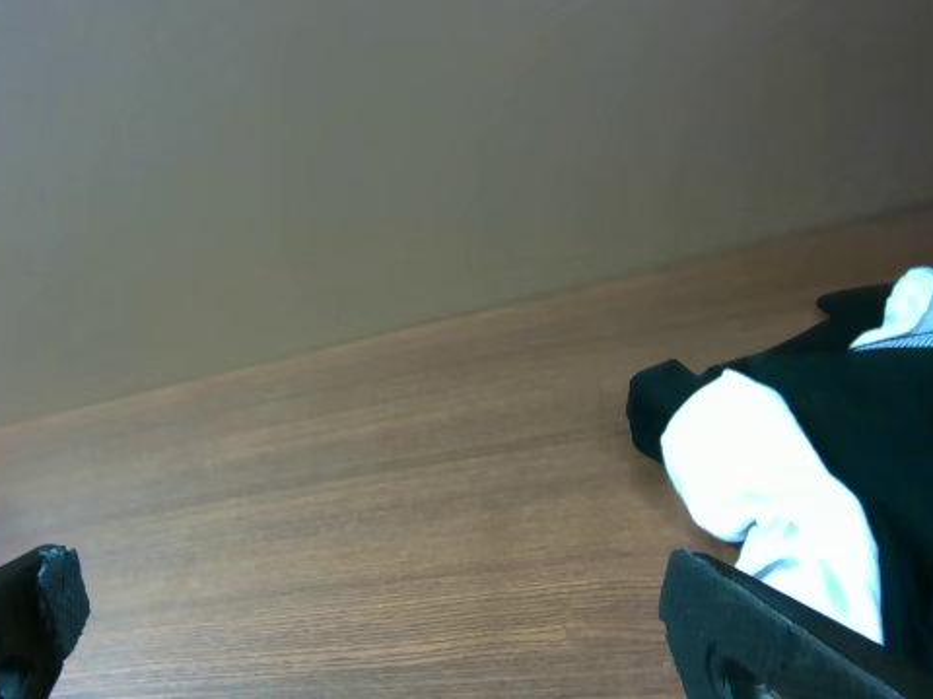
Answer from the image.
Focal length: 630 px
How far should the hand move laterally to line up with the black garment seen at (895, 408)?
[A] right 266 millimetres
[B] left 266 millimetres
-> [A]
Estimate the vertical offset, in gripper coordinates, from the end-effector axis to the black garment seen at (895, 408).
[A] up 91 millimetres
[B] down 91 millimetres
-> [B]
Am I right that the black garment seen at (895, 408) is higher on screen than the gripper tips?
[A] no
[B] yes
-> [B]
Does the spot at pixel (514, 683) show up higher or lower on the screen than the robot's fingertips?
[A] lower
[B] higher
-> [A]
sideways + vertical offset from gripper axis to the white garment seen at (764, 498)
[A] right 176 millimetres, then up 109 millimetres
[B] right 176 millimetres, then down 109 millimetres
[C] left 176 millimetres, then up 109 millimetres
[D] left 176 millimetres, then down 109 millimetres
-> [B]
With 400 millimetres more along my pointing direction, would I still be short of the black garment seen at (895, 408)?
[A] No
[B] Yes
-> [A]
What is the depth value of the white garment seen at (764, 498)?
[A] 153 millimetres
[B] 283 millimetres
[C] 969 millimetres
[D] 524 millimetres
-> [B]
